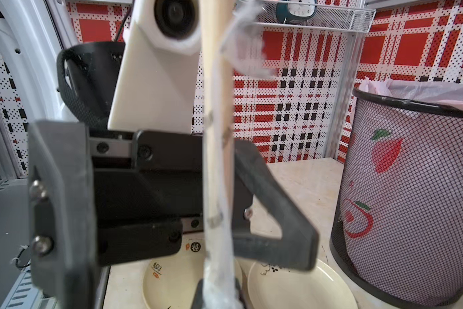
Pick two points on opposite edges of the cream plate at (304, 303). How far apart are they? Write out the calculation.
Real size ~ 14.5 cm
Opposite edges: (254, 307), (356, 303)
Size in the image = sqrt((356 - 254)**2 + (307 - 303)**2) = 102 px
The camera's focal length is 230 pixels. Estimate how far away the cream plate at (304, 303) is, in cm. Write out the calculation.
Depth = focal length * real size / size in the image = 230 * 14.5 / 102 = 32.7 cm
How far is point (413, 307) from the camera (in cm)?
32.5
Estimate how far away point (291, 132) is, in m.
0.810
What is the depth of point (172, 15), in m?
0.108
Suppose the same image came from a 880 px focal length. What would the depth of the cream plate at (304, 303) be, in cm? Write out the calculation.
Depth = focal length * real size / size in the image = 880 * 14.5 / 102 = 125.1 cm
